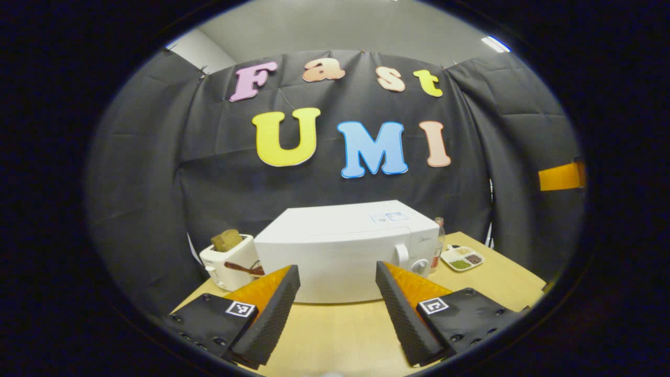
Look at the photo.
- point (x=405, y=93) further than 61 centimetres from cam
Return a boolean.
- True
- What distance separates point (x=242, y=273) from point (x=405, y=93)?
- 133 centimetres
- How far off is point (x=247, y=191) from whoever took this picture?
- 73 centimetres
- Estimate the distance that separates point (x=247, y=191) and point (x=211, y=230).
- 33 centimetres
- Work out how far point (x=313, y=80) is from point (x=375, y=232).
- 97 centimetres
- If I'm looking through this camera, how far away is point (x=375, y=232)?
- 35 centimetres
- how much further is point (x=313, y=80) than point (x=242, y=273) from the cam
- 33 centimetres
